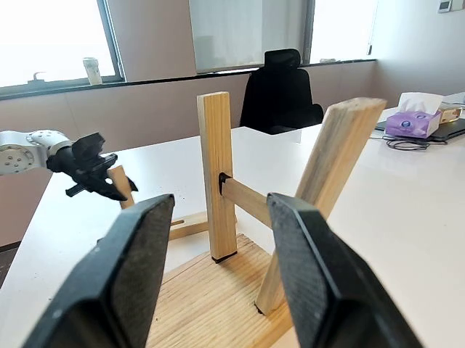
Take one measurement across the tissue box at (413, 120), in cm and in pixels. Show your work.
Physical span ≈ 8.0 cm
Opposite edges: (413, 111), (413, 137)
Span in pixels = 137 - 111 = 26 px
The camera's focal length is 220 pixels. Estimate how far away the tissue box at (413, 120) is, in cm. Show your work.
Distance = focal length * physical span / span in pixels = 220 * 8.0 / 26 = 67.7 cm
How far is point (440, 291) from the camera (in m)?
0.259
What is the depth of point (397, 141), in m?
0.694
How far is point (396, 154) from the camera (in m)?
0.619
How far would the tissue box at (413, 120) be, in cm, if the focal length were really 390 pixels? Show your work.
Distance = focal length * physical span / span in pixels = 390 * 8.0 / 26 = 120.0 cm
